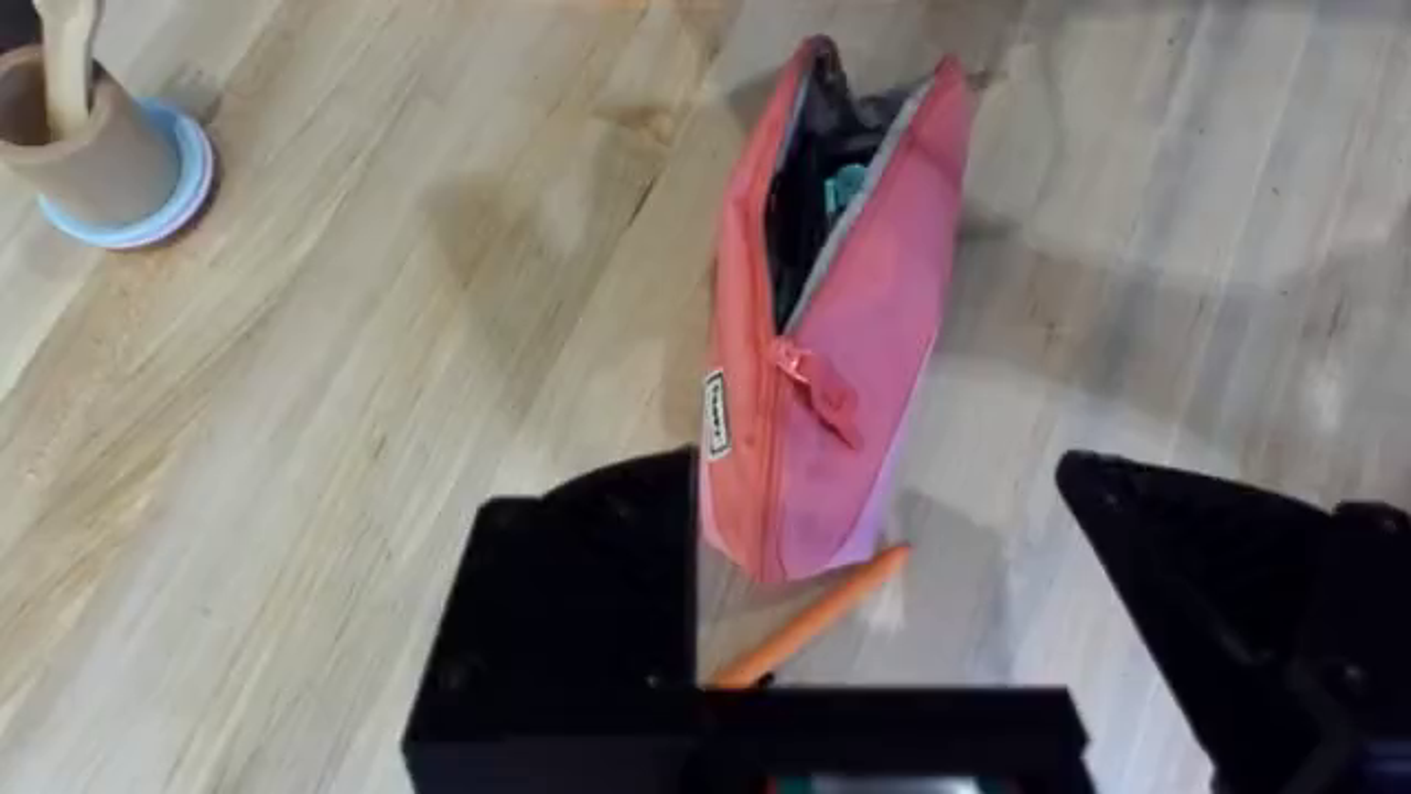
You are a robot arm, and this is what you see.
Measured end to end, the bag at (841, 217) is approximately 8.7 in.
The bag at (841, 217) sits 12.7 in from the camera.
